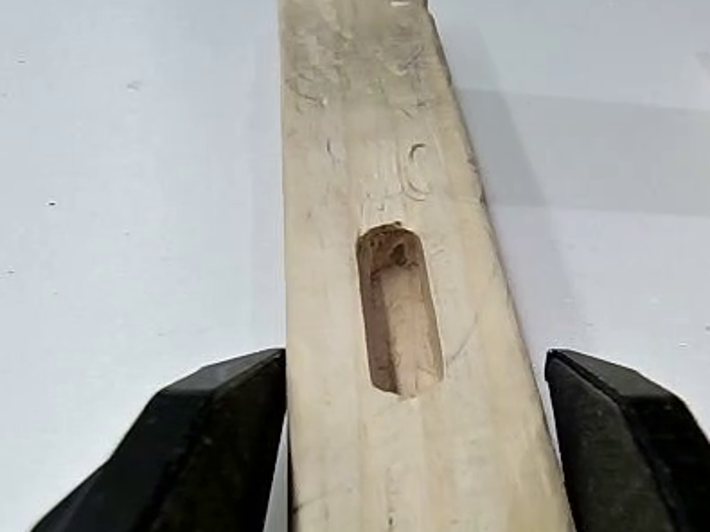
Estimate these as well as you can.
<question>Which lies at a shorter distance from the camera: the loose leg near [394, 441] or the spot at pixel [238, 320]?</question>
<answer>The loose leg near [394, 441].</answer>
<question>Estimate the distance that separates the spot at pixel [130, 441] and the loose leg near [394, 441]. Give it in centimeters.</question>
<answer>3.5 cm.</answer>
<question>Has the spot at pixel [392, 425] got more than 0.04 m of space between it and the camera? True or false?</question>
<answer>True.</answer>
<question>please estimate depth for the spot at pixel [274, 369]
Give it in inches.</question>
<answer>3.5 in.</answer>
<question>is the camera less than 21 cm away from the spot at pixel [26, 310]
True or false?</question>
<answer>True.</answer>
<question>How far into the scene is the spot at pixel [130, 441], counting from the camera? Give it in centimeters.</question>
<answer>6.7 cm.</answer>
